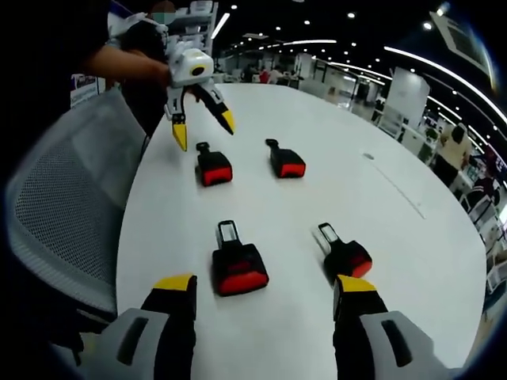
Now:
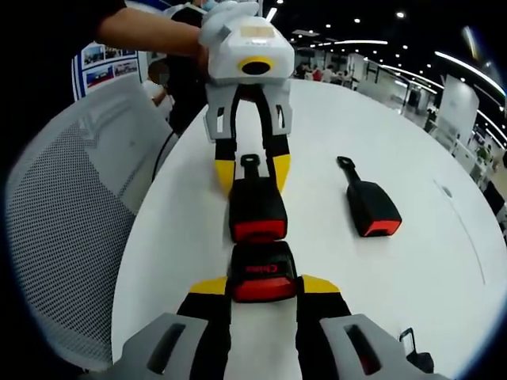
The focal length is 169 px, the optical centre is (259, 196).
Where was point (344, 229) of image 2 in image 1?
[268, 177]
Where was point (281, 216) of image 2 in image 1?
[227, 165]
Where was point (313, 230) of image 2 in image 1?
[247, 178]
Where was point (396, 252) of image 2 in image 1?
[310, 188]
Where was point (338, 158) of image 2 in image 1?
[266, 140]
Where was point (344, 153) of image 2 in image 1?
[271, 137]
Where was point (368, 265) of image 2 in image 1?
[287, 194]
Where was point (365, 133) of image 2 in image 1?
[294, 122]
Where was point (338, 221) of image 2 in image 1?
[264, 172]
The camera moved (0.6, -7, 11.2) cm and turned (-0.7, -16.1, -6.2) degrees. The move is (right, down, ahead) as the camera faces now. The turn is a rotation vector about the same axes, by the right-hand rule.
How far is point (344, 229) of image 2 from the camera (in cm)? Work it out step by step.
Match in image 1: (268, 177)
Lens distortion: too large to triangulate
Depth by eye ≈ 17.2 cm
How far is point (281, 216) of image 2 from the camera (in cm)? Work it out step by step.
Match in image 1: (227, 165)
Lens distortion: small
Without the rotation = (227, 165) rotated by (0.7, 16.1, 6.2) degrees = (278, 163)
Shift in y = 163 − 216 = -53 px
Pixels from centre = 163 − 196 = -33 px
Depth = (focal length × move down − pixels from centre × move ahead) / shift = (169 × (-7) − (-33) × 11.2) / (-53) = (-1183 − (-369.6)) / (-53) = -813.4 / (-53) = 15.3 cm
